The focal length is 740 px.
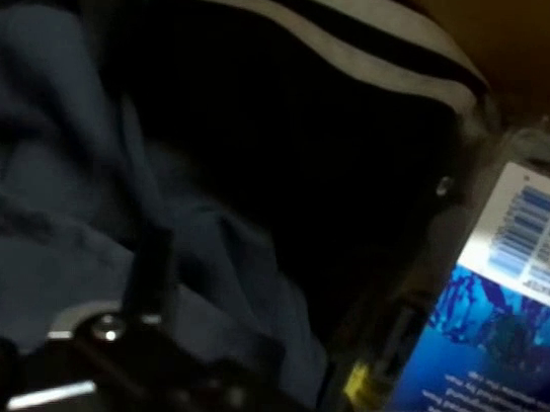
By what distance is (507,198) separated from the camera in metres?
0.194

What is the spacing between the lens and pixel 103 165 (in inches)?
7.68

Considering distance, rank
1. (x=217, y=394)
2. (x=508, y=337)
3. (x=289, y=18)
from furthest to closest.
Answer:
(x=289, y=18) → (x=508, y=337) → (x=217, y=394)

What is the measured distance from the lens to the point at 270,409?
3.58 inches

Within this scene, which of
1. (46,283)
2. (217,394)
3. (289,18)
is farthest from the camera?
(289,18)

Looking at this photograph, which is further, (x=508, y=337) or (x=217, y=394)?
(x=508, y=337)

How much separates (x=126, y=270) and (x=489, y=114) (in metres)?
0.129

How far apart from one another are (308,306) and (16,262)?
0.379 feet

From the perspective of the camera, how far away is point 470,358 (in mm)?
199

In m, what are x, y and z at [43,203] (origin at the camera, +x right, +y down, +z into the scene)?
(-0.060, -0.001, 0.188)

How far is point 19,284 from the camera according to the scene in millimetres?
171

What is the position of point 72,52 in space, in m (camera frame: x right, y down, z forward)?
(-0.053, -0.040, 0.190)

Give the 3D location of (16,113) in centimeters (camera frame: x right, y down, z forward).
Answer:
(-6.8, -2.4, 19.2)

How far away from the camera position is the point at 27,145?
192mm

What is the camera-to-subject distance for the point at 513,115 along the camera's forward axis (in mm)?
247

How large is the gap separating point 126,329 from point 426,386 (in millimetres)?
111

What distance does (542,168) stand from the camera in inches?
7.68

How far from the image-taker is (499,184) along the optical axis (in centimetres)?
19.4

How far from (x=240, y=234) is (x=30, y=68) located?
8.4 cm

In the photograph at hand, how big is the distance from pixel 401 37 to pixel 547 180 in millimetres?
68

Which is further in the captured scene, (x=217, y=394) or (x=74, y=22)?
(x=74, y=22)

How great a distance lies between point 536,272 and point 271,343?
7.0 cm

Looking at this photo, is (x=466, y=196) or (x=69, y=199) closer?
(x=69, y=199)
